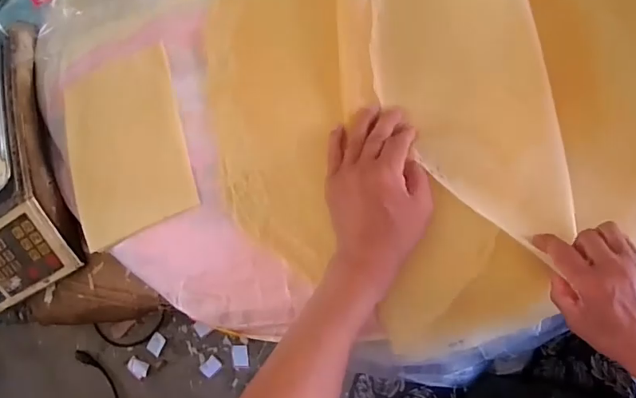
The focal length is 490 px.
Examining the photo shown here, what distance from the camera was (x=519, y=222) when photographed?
0.390m

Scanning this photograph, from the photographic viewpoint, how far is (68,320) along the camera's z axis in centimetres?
55.4

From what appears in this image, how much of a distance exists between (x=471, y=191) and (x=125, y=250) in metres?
0.341

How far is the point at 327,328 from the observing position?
360 mm

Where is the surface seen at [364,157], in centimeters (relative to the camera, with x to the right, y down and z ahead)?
(3.8, -3.5, 40.7)

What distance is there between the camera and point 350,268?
37.2 cm

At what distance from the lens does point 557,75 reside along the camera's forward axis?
0.418m

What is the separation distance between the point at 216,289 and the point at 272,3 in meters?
0.293

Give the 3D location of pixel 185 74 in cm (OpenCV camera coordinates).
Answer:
(-14.5, -12.9, 50.1)

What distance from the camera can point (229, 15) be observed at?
502mm

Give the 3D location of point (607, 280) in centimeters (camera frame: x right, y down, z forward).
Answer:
(20.9, 6.3, 31.2)

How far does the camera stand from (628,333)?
0.306 metres

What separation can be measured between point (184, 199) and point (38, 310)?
0.305 m

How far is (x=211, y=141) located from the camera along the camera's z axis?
0.476 meters

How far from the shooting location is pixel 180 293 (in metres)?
0.454
